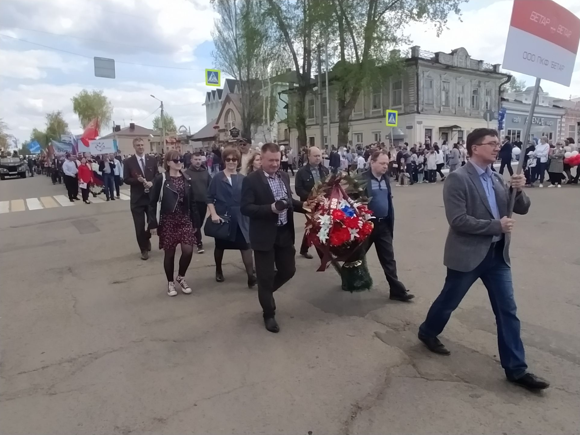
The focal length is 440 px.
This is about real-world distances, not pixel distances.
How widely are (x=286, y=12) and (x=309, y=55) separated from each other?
323 centimetres

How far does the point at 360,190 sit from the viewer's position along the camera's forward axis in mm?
4946

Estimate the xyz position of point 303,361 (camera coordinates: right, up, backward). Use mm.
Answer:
(116, -1253, -3878)

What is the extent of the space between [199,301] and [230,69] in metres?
35.6

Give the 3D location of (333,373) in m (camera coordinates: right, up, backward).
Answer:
(0.35, -1.28, -3.66)

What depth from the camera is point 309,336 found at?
14.4 feet

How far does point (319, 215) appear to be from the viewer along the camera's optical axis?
450 cm

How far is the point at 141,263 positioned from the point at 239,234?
8.38ft

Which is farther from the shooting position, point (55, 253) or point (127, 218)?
point (127, 218)

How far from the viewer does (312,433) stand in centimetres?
292

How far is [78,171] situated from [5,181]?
23.6 meters

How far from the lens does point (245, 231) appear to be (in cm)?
575

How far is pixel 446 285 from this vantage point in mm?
3713

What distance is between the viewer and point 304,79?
32442mm

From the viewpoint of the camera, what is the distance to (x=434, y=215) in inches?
428

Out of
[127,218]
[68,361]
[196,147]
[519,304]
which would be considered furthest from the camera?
[196,147]

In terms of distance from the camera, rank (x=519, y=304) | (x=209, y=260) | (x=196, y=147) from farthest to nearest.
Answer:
(x=196, y=147)
(x=209, y=260)
(x=519, y=304)

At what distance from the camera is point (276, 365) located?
12.5 ft

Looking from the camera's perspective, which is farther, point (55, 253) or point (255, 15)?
point (255, 15)

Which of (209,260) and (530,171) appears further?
(530,171)

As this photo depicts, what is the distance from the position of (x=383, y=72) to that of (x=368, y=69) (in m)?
2.85

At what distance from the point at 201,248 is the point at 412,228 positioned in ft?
14.5

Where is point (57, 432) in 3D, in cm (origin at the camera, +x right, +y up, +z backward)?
(-157, -145, -301)
